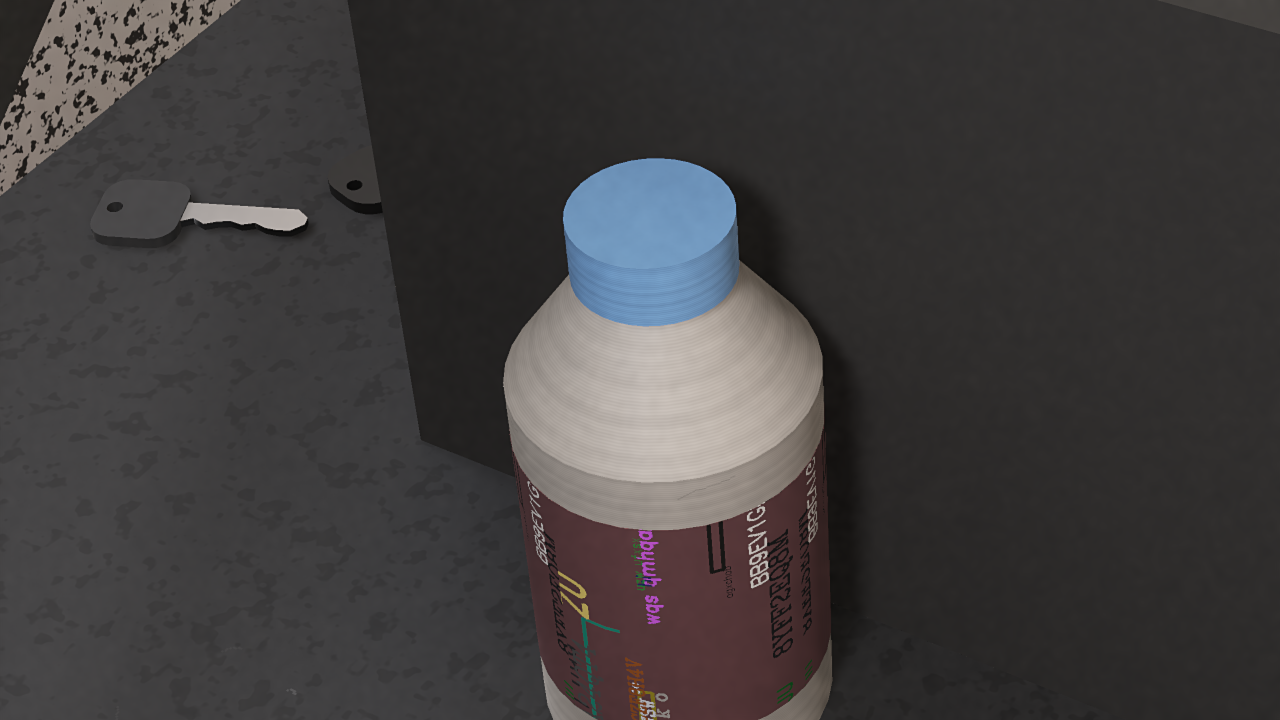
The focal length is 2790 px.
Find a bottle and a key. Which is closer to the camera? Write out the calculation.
Bottle: at (671, 465), depth ≈ 48.5 cm
Key: at (174, 210), depth ≈ 68.0 cm
Compare the depths: 48.5 < 68.0
Closer: bottle
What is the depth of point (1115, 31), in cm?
44.2
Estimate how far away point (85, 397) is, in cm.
63.7
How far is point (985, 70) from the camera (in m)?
0.46
